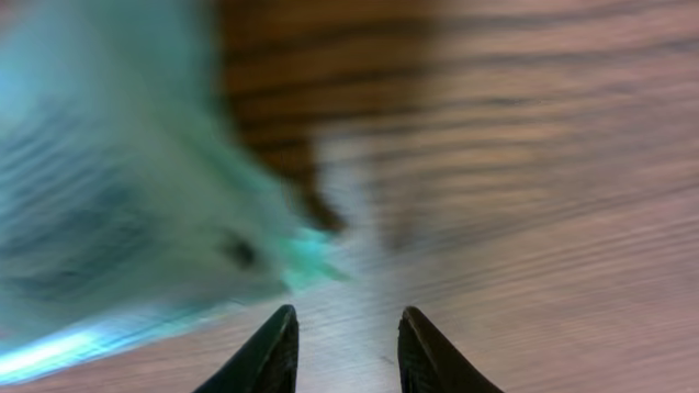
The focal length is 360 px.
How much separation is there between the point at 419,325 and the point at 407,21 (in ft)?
0.214

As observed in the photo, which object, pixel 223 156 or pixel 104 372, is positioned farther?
pixel 104 372

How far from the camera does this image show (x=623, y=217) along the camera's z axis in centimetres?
11.1

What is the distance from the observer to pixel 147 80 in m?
0.071

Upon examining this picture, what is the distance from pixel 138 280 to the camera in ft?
0.327

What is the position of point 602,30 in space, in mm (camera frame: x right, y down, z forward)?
(56, -37, 78)

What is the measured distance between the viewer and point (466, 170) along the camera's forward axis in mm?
95

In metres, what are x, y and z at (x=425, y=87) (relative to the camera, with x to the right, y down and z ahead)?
(0.017, -0.025, 0.081)

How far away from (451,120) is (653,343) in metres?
0.150

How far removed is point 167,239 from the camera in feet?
0.305

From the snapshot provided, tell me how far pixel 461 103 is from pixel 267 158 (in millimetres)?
48

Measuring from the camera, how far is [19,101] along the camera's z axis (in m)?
0.070

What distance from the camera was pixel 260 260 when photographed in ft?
0.332

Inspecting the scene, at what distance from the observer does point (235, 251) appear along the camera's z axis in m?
0.098

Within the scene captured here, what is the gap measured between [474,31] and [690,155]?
7.7cm

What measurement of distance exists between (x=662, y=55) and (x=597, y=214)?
4.6cm

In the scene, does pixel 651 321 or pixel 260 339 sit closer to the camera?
pixel 260 339

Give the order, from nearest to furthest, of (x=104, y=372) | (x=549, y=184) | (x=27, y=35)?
(x=27, y=35) → (x=549, y=184) → (x=104, y=372)

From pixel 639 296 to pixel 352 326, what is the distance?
0.359 ft

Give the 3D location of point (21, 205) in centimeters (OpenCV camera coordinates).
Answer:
(-7.8, 0.2, 8.3)

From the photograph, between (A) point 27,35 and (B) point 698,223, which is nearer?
(A) point 27,35

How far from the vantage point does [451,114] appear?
85mm

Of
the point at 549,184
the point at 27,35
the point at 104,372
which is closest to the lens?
the point at 27,35
